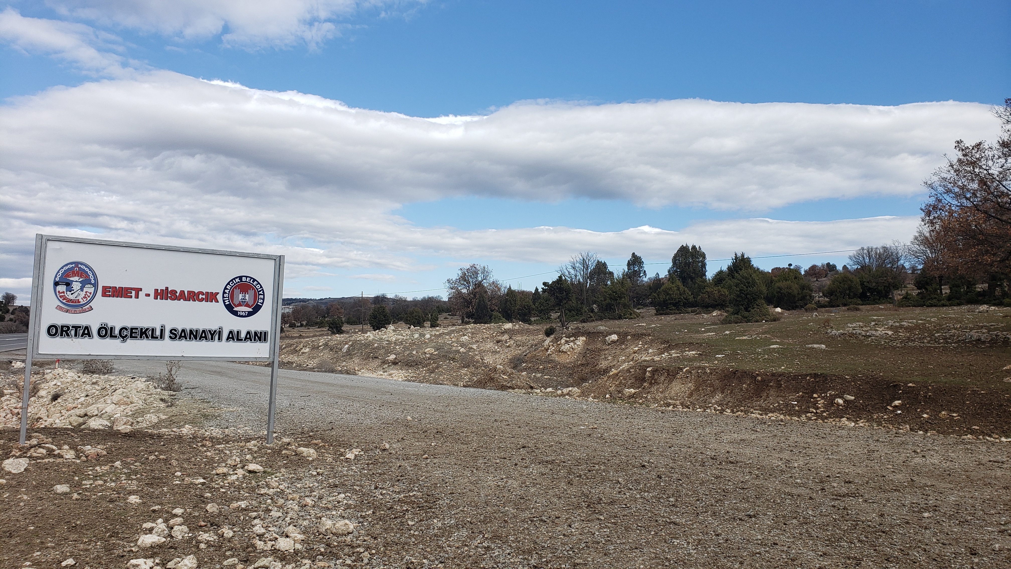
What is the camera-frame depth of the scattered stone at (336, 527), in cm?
484.0
